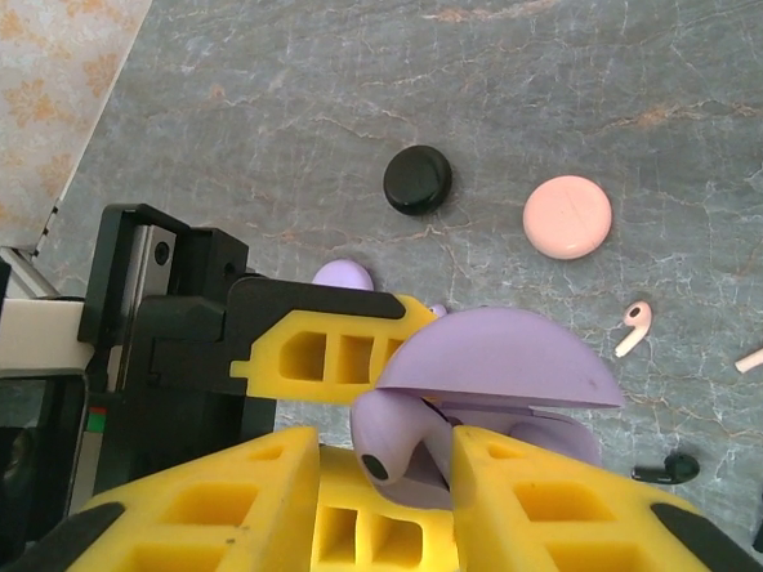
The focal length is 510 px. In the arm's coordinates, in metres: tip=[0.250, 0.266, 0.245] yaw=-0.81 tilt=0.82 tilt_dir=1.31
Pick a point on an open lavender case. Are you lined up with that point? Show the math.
Open lavender case: pixel (494, 357)
Spot straight below the gripper: (384, 448)
Gap right in the image ~ 0.022 m
Gap up in the image ~ 0.017 m
Image right, in the arm's axes = (cos(yaw), sin(yaw)) = (cos(-0.81), sin(-0.81)) = (0.689, -0.724)
Image up, in the arm's axes = (-sin(yaw), cos(yaw)) = (0.724, 0.689)
Move = gap right * image right + gap up * image up = 0.022 * (0.689, -0.724) + 0.017 * (0.724, 0.689) = (0.027, -0.004) m
Goal = tip + move = (0.250, 0.266) + (0.027, -0.004) = (0.277, 0.262) m
Distance to move = sqrt(0.027**2 + (-0.004)**2) = 0.027 m
Lined up (within 0.02 m)? 0.027 >= 0.02, so no
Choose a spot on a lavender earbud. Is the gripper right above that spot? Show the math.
Lavender earbud: pixel (402, 434)
Spot straight below the gripper: (384, 448)
Gap right in the image ~ 0.006 m
Gap up in the image ~ 0.003 m
Image right, in the arm's axes = (cos(yaw), sin(yaw)) = (cos(-0.81), sin(-0.81)) = (0.689, -0.724)
Image up, in the arm's axes = (-sin(yaw), cos(yaw)) = (0.724, 0.689)
Move = gap right * image right + gap up * image up = 0.006 * (0.689, -0.724) + 0.003 * (0.724, 0.689) = (0.006, -0.002) m
Goal = tip + move = (0.250, 0.266) + (0.006, -0.002) = (0.256, 0.264) m
Distance to move = sqrt(0.006**2 + (-0.002)**2) = 0.006 m
Lined up (within 0.02 m)? 0.006 < 0.02, so yes
